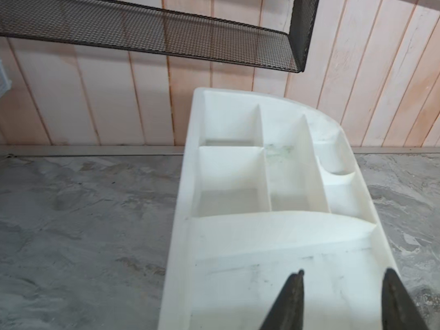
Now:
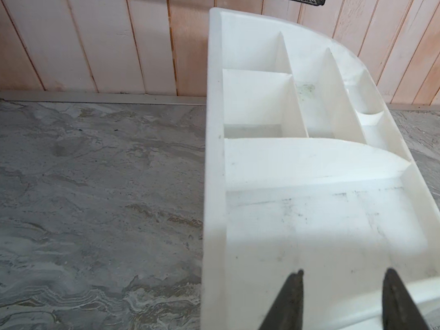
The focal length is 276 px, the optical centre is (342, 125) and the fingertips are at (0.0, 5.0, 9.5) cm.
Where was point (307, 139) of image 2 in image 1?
[269, 213]
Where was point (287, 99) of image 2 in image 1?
[258, 170]
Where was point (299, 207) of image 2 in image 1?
[266, 273]
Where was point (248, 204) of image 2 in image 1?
[218, 271]
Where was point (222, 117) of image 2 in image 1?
[193, 193]
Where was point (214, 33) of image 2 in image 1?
[197, 112]
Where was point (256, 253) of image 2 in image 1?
[220, 322]
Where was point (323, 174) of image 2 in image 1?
[290, 240]
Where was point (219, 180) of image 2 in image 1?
[180, 259]
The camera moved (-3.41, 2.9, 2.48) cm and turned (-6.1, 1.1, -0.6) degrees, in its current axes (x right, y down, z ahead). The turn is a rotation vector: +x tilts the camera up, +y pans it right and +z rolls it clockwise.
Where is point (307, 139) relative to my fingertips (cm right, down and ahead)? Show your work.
Same point in image 1: (269, 213)
Lens distortion: small, but non-square pixels can throw off triangulation
Estimated depth: about 18.2 cm
Right of the camera = (x - centre x) * depth / focal length = (307 - 342) * 18.2 / 276 = -2.3 cm
Down from the camera = (y - centre y) * depth / focal length = (139 - 125) * 18.2 / 276 = 0.9 cm
From the fingertips = (right, down, depth) - fingertips = (-2.3, 0.9, 18.2) - (0.0, 5.0, 9.5) = (-2.3, -4.1, 8.7) cm
If I closed now, would that point be between the fingertips? no
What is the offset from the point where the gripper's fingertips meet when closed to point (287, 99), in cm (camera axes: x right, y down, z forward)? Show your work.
Same point in image 1: (258, 170)
Lens distortion: small, but non-square pixels can throw off triangulation
Estimated depth: about 23.6 cm
Right of the camera = (x - centre x) * depth / focal length = (287 - 342) * 23.6 / 276 = -4.7 cm
Down from the camera = (y - centre y) * depth / focal length = (99 - 125) * 23.6 / 276 = -2.2 cm
From the fingertips = (right, down, depth) - fingertips = (-4.7, -2.2, 23.6) - (0.0, 5.0, 9.5) = (-4.7, -7.2, 14.1) cm
If I closed now, would that point be between the fingertips? no
